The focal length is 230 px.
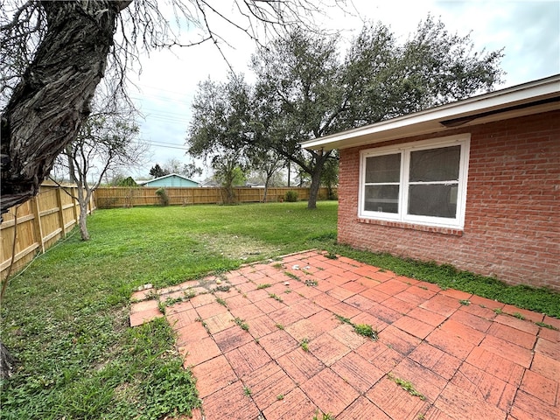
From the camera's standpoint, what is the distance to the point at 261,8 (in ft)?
7.41

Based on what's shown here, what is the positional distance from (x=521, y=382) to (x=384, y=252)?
2.70m

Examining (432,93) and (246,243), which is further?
(432,93)

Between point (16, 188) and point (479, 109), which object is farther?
point (479, 109)

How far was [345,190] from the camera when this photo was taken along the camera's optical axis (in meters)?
4.70

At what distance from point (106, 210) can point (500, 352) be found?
15275mm

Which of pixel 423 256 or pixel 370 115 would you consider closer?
pixel 423 256

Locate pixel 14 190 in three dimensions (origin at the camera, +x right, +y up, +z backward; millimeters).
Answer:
(-1527, 113, -1299)

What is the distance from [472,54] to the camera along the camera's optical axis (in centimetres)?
870

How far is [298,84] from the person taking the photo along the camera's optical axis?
10375 mm

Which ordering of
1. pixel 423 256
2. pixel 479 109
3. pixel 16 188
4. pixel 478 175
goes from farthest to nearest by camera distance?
pixel 423 256 → pixel 478 175 → pixel 479 109 → pixel 16 188

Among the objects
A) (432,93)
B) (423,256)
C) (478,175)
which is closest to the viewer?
(478,175)

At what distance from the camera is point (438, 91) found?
9.20 m

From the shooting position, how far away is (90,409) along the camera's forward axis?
4.17ft

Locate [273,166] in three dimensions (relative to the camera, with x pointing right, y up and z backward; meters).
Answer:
(-0.52, 3.41, -17.77)

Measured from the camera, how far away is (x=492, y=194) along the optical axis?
2916 millimetres

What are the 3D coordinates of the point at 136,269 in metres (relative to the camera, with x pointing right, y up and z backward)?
(-2.25, -0.93, -3.55)

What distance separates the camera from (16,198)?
4.34 feet

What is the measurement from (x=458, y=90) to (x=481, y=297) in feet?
33.4

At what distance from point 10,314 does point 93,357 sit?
1422 mm

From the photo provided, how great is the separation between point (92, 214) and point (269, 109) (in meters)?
9.47

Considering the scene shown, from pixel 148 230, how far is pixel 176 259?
3.41 metres

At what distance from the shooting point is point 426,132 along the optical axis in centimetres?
342
